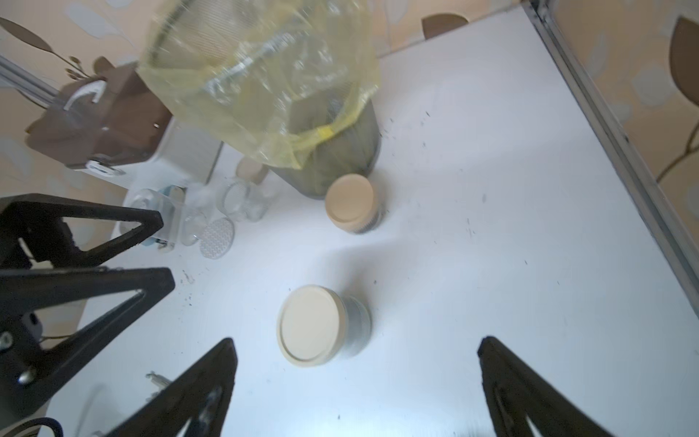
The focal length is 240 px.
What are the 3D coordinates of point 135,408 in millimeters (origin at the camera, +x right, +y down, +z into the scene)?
(-409, 336, 454)

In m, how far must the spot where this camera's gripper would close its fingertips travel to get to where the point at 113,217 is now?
0.244

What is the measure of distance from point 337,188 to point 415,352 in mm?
248

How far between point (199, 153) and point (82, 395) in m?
0.532

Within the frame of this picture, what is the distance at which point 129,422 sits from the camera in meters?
0.060

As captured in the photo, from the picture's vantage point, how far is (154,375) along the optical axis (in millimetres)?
461

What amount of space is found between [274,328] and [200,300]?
0.193m

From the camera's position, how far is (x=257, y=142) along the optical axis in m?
0.273

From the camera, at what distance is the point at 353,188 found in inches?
14.97

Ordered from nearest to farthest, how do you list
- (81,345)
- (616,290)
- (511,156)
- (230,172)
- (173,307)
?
(81,345)
(616,290)
(511,156)
(173,307)
(230,172)

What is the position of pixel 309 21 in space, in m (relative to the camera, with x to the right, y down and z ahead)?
(-0.042, -0.166, 0.226)

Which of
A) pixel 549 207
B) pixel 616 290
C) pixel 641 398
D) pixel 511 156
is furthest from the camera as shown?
pixel 511 156

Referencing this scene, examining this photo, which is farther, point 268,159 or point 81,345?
point 268,159

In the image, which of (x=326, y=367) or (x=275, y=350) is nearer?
(x=326, y=367)

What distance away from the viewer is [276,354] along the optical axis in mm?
401

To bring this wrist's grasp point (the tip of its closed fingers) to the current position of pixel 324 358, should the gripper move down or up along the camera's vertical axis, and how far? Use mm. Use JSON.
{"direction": "down", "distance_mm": 91}

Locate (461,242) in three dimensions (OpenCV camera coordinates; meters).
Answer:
(0.161, 0.040, 0.370)

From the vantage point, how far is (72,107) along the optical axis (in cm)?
54.2

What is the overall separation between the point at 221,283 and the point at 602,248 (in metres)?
0.621

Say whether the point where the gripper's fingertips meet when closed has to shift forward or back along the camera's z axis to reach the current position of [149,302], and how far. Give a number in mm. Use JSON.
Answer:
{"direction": "forward", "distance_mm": 66}

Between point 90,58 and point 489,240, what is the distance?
36.93 inches

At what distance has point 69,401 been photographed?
0.511 meters

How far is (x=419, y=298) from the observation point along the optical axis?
360 millimetres

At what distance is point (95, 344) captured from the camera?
14.5cm

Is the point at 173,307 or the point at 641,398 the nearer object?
the point at 641,398

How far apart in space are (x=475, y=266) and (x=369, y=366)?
0.665 ft

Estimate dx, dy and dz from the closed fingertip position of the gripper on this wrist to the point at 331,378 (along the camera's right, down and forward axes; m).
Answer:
(-0.036, 0.175, 0.264)
